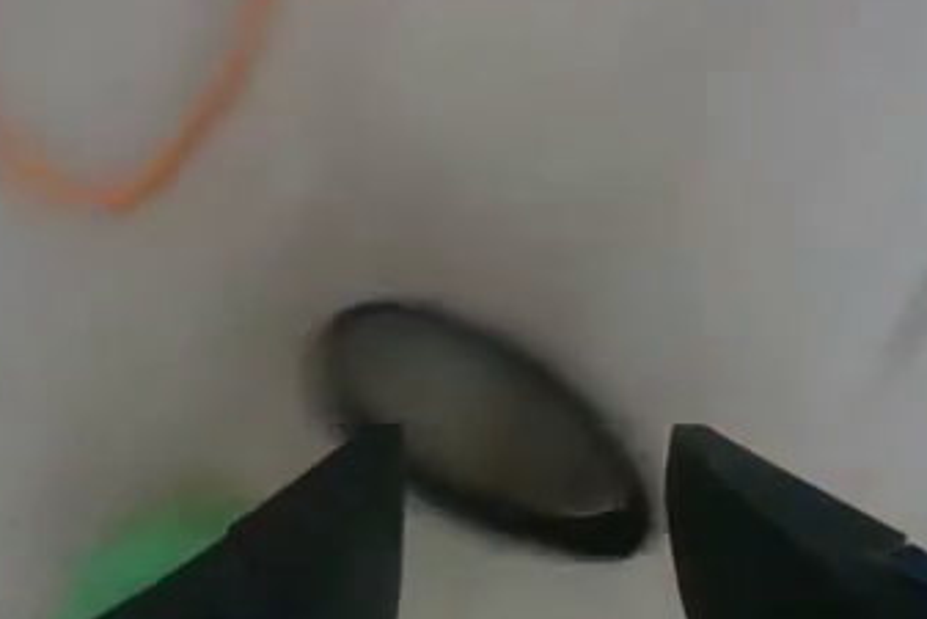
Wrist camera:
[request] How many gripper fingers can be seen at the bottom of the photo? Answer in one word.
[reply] Two
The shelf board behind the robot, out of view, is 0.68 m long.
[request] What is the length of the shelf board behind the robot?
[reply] 0.68 m
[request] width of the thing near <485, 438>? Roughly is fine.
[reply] Around 27 millimeters
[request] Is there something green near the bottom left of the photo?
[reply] Yes, there is.
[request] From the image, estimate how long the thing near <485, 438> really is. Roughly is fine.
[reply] Around 59 millimeters
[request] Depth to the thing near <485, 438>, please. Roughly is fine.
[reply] Around 138 millimeters
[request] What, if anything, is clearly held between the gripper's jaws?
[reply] Nothing is clearly held
